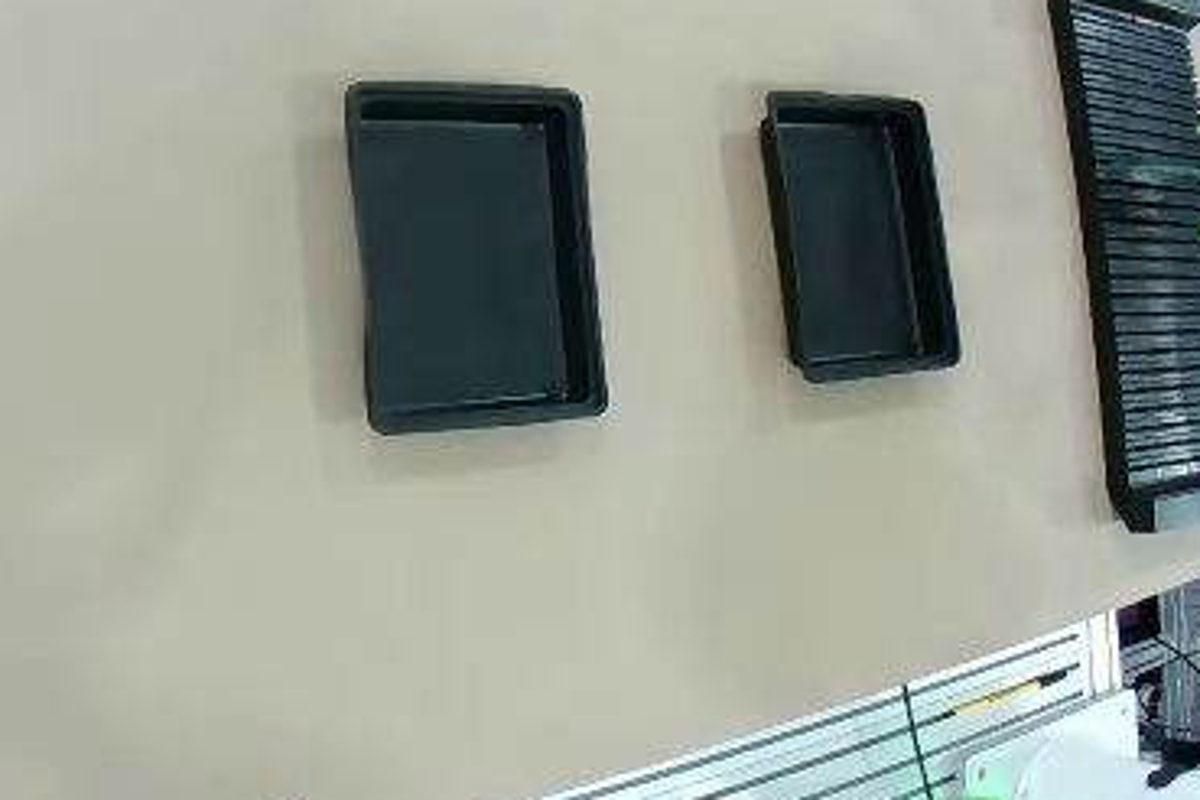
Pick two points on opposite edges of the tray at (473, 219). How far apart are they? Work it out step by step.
Actual size ~ 13.1 cm
Opposite edges: (362, 261), (589, 243)
Apparent size = sqrt((589 - 362)**2 + (261 - 243)**2) = 228 px
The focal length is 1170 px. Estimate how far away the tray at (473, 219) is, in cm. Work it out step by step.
Depth = focal length * actual size / apparent size = 1170 * 13.1 / 228 = 67.2 cm
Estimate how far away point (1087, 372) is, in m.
0.900
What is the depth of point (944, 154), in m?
0.829
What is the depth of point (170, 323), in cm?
57.4
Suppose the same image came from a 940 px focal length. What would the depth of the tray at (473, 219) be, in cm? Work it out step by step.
Depth = focal length * actual size / apparent size = 940 * 13.1 / 228 = 54.0 cm
